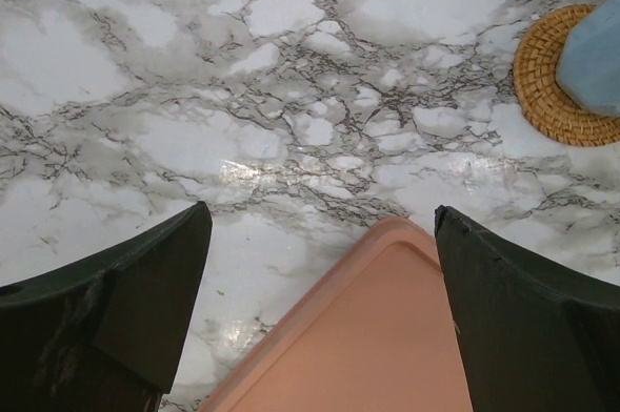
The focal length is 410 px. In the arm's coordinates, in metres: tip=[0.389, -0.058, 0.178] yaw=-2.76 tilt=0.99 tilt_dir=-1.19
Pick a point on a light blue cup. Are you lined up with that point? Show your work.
Light blue cup: at (616, 64)
Where the gripper would land, going straight down: (334, 213)
Error right in the picture ≈ 0.156 m
Error up in the picture ≈ 0.081 m
Picture right, in the arm's axes = (cos(yaw), sin(yaw)) = (cos(-2.76), sin(-2.76)) = (-0.928, -0.372)
Picture up, in the arm's axes = (-sin(yaw), cos(yaw)) = (0.372, -0.928)
Move = error right * picture right + error up * picture up = 0.156 * (-0.928, -0.372) + 0.081 * (0.372, -0.928) = (-0.115, -0.133) m
Goal = tip + move = (0.389, -0.058) + (-0.115, -0.133) = (0.274, -0.191) m
Distance to move = sqrt((-0.115)^2 + (-0.133)^2) = 0.176 m
Lined up (within 0.02 m)? 0.176 >= 0.02, so no
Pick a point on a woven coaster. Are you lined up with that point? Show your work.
Woven coaster: at (548, 107)
Where the gripper would land, going straight down: (334, 213)
Error right in the picture ≈ 0.159 m
Error up in the picture ≈ 0.076 m
Picture right, in the arm's axes = (cos(yaw), sin(yaw)) = (cos(-2.76), sin(-2.76)) = (-0.928, -0.372)
Picture up, in the arm's axes = (-sin(yaw), cos(yaw)) = (0.372, -0.928)
Move = error right * picture right + error up * picture up = 0.159 * (-0.928, -0.372) + 0.076 * (0.372, -0.928) = (-0.119, -0.130) m
Goal = tip + move = (0.389, -0.058) + (-0.119, -0.130) = (0.270, -0.188) m
Distance to move = sqrt((-0.119)^2 + (-0.130)^2) = 0.176 m
Lined up (within 0.02 m)? 0.176 >= 0.02, so no
